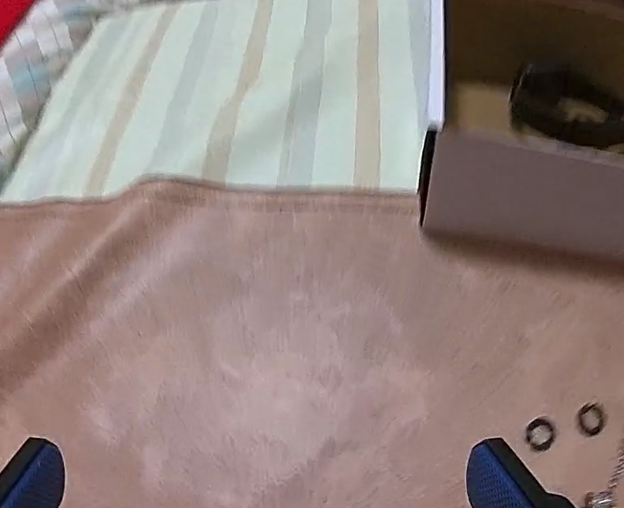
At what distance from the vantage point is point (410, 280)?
0.728 feet

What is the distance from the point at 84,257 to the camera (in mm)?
238

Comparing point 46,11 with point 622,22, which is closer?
point 622,22

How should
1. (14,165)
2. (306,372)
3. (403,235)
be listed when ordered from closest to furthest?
(306,372) < (403,235) < (14,165)

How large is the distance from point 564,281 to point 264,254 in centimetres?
14.5

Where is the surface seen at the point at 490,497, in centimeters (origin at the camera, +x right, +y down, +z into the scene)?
(4.1, 5.3, 9.5)

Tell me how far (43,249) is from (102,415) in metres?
0.107

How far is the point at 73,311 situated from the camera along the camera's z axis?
22.4cm

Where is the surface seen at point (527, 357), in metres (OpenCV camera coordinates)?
(0.095, 0.043, 0.198)

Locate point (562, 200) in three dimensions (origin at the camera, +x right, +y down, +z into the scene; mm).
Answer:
(106, -24, 188)

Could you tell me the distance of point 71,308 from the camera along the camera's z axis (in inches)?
8.85

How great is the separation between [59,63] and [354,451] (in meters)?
0.346

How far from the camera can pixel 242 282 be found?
22.8 centimetres

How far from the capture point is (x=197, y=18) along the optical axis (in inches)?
13.80

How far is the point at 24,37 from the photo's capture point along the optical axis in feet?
1.049

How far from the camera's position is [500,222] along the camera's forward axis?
0.213m

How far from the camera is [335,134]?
0.881 feet

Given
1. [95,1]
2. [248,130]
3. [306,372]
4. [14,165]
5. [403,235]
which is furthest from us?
[95,1]

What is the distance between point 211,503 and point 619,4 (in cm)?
153.9

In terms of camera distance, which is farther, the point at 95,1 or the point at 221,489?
the point at 95,1

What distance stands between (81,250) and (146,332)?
0.208 ft

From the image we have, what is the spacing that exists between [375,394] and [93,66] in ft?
1.024

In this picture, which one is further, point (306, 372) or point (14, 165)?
point (14, 165)
